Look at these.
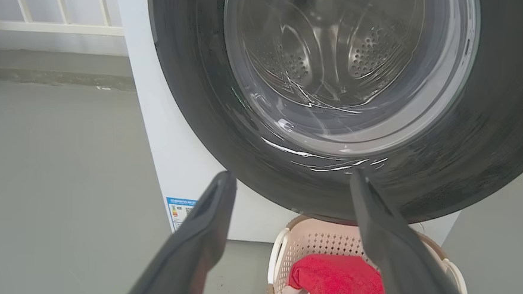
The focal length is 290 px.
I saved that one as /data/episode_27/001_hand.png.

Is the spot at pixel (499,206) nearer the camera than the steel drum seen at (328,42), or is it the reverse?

The steel drum seen at (328,42), I think.

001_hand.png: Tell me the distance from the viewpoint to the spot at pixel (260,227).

61.2cm from the camera.

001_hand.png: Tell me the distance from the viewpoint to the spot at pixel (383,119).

About 44.5cm from the camera.

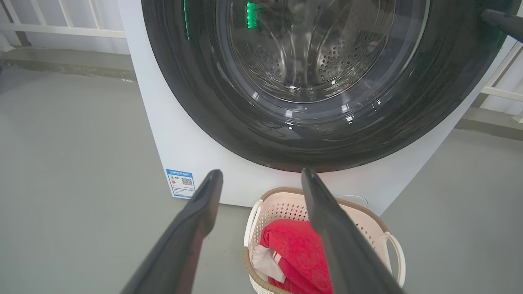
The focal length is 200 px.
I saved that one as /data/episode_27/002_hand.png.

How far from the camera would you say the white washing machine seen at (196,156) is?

About 46.2cm.

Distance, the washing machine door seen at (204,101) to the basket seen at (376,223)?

approx 43.4cm

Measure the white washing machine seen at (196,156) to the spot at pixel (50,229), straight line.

Roughly 41.9cm in a straight line.

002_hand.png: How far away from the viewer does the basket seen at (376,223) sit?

Roughly 42.7cm from the viewpoint.

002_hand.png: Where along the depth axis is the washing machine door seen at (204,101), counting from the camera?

Roughly 34.1cm.

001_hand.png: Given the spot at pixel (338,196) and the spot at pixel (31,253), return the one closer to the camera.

the spot at pixel (338,196)

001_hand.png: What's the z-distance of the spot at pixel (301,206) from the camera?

Looks like 44.4cm.

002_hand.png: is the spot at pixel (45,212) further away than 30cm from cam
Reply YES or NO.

YES

